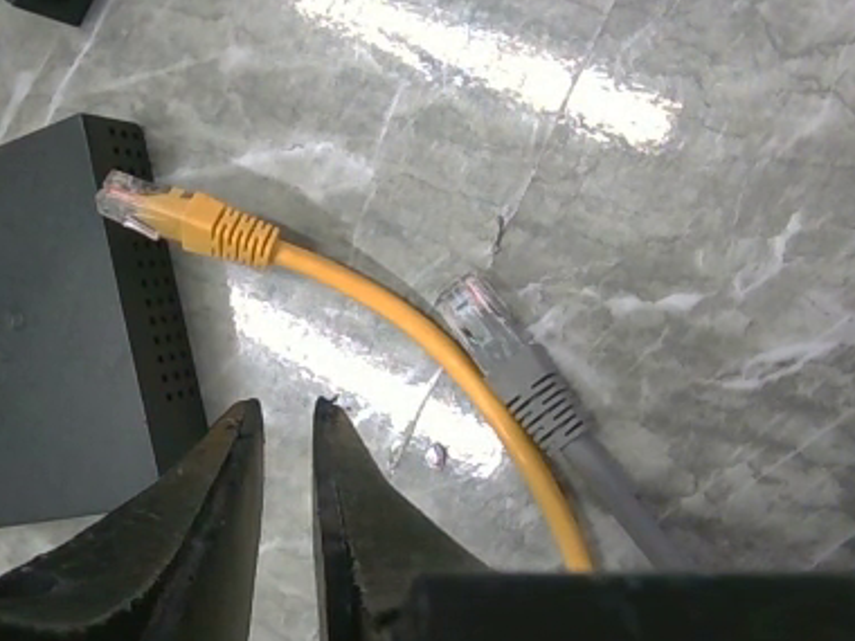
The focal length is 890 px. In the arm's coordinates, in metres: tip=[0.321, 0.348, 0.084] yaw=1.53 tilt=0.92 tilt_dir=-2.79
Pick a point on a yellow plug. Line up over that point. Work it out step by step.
Yellow plug: at (205, 228)
Going straight down, the gripper lands at: (428, 380)
Gap right in the picture ≈ -0.044 m
Gap up in the picture ≈ 0.035 m
Picture right, in the arm's axes = (cos(yaw), sin(yaw)) = (cos(1.53), sin(1.53)) = (0.041, 0.999)
Picture up, in the arm's axes = (-sin(yaw), cos(yaw)) = (-0.999, 0.041)
Move = gap right · picture right + gap up · picture up = -0.044 · (0.041, 0.999) + 0.035 · (-0.999, 0.041) = (-0.037, -0.043) m
Goal = tip + move = (0.321, 0.348) + (-0.037, -0.043) = (0.284, 0.305) m
Distance to move = √((-0.037)² + (-0.043)²) = 0.057 m
Lined up to begin with (within 0.02 m)? 0.057 ≥ 0.02, so no
